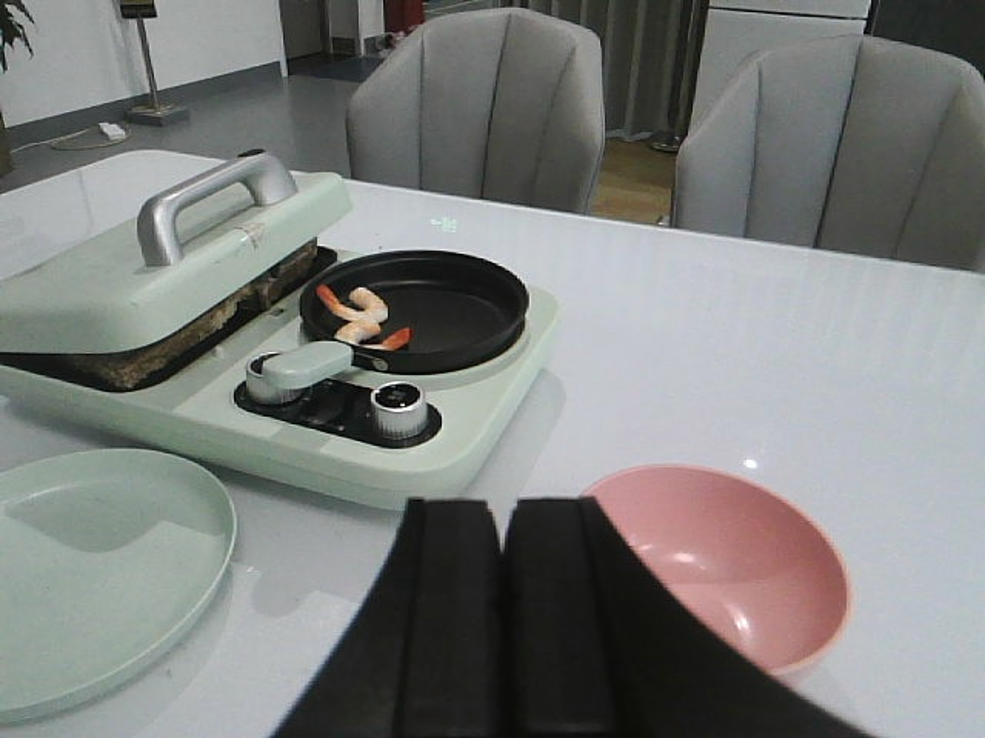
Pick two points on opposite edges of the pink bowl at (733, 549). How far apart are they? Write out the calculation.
Real size ≈ 12.6 cm
Opposite edges: (642, 467), (832, 640)
Size in pixels = √((832 - 642)² + (640 - 467)²) = 257 px
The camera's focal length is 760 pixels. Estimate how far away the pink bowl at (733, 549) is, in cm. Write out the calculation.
Depth = focal length × real size / size in pixels = 760 × 12.6 / 257 = 37.3 cm
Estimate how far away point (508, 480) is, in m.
0.491
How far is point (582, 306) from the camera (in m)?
0.711
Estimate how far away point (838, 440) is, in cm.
54.1
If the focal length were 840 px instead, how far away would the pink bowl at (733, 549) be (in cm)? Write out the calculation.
Depth = focal length × real size / size in pixels = 840 × 12.6 / 257 = 41.2 cm
